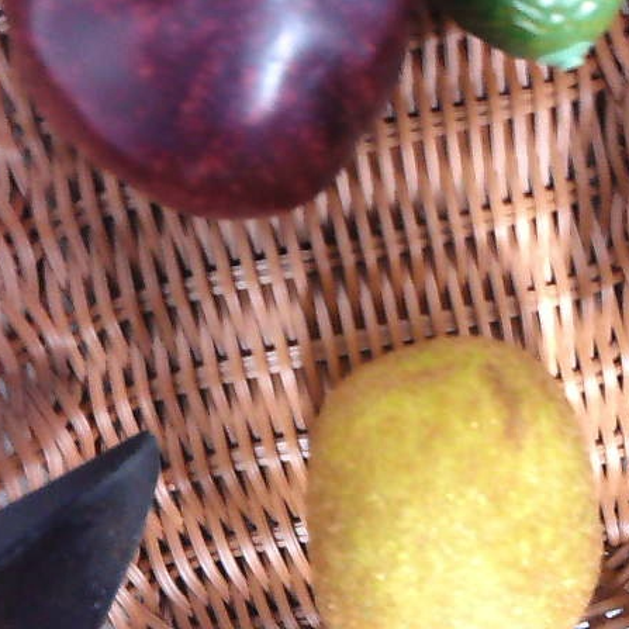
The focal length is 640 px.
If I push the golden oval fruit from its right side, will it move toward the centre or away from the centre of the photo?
toward the centre

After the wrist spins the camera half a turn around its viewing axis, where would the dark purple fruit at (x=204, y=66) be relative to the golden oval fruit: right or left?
right

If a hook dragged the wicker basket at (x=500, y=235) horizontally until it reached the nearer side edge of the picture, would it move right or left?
right

